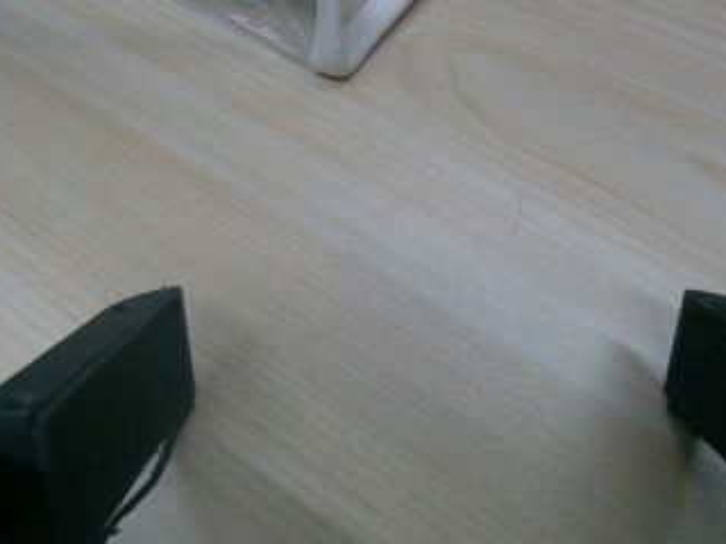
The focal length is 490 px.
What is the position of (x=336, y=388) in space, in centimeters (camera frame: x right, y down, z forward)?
(-0.5, 2.4, 10.0)

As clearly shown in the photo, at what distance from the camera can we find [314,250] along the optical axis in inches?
4.50

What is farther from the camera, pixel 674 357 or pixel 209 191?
pixel 209 191

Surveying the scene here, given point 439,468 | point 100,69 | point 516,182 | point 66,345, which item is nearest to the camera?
point 66,345

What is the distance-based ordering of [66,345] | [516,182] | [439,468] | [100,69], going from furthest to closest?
[100,69] > [516,182] > [439,468] > [66,345]

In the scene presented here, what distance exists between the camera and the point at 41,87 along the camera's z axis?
0.461 ft

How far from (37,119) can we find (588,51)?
0.509ft

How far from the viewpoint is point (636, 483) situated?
8.9 centimetres

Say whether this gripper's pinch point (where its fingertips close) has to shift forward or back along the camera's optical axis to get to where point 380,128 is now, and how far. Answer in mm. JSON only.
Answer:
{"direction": "forward", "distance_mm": 18}

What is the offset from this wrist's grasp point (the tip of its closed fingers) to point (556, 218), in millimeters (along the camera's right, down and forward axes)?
(32, -19, 4)

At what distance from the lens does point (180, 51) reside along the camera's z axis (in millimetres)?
145

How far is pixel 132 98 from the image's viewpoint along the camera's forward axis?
0.137 m

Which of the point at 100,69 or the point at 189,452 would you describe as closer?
the point at 189,452

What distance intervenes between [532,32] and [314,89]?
0.068 metres

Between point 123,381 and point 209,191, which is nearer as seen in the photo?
point 123,381

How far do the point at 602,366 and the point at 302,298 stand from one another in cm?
6.5

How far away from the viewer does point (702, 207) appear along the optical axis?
116mm

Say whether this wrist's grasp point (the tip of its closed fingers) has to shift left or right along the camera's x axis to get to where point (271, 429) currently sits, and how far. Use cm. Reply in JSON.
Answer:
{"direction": "left", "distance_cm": 3.2}

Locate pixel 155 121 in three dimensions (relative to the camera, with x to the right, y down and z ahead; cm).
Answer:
(-5.5, -4.0, 13.4)

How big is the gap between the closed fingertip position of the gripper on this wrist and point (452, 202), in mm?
25

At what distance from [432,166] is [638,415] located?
7.2 cm

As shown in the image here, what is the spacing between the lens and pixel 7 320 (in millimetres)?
109

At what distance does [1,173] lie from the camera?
128mm

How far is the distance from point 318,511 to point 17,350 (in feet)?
0.236

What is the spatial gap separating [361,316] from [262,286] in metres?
0.023

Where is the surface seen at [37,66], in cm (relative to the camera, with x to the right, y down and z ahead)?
(-9.3, -5.9, 14.4)

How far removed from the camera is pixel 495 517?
8.8 centimetres
